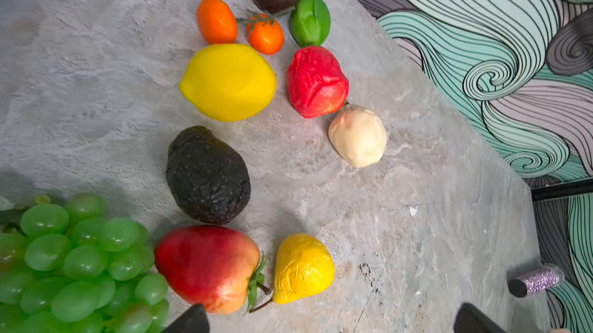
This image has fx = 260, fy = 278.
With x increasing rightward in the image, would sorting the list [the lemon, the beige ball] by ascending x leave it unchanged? yes
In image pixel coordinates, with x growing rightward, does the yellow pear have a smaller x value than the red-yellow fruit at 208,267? no
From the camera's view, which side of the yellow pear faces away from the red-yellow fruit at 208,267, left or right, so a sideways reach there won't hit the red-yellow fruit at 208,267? right
